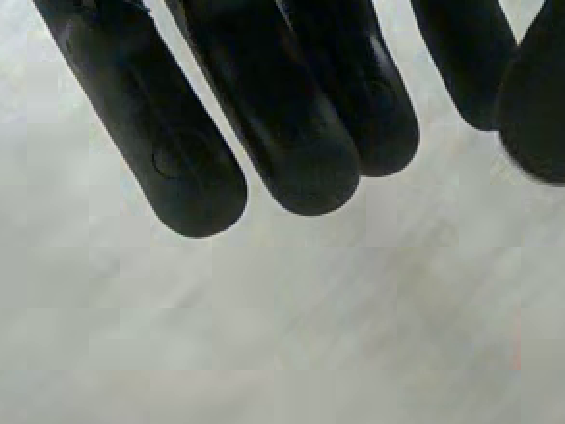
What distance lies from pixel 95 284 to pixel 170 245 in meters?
0.06

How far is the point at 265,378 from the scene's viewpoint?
56.2 cm

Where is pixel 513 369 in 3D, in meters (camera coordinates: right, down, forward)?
(0.180, 0.123, 0.570)

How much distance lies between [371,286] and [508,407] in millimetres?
141

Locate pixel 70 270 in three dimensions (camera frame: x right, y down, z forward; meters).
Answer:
(-0.153, 0.043, 0.583)

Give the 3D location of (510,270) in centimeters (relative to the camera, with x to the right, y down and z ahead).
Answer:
(18.4, 4.8, 59.4)

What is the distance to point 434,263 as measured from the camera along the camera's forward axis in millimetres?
593

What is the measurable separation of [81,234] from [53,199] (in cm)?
3.5

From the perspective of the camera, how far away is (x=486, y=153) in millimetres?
624

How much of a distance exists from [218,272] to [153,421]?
11.6 centimetres

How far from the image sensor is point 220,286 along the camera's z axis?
0.58m

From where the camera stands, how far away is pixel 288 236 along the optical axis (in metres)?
0.60

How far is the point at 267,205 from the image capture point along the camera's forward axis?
0.60 metres

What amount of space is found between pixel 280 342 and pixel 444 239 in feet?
0.50

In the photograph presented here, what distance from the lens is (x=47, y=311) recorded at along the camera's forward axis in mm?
574

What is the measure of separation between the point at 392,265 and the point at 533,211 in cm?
13.0

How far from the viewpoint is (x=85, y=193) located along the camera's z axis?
60.1 centimetres

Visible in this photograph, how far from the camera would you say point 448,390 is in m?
0.56
